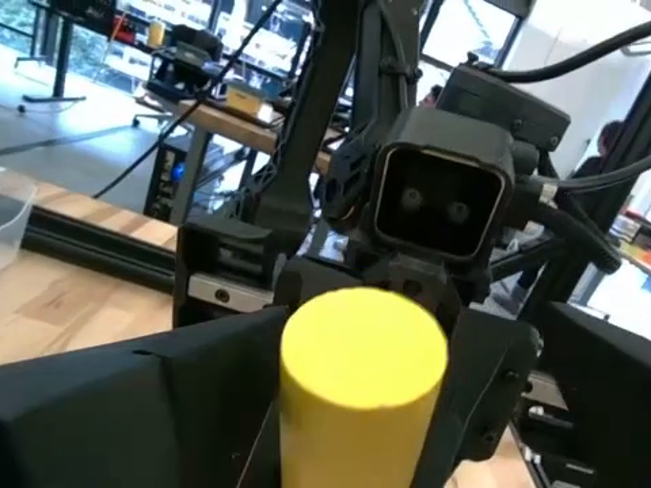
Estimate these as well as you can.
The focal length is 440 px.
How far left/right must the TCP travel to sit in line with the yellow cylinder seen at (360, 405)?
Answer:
Left by 12 mm.
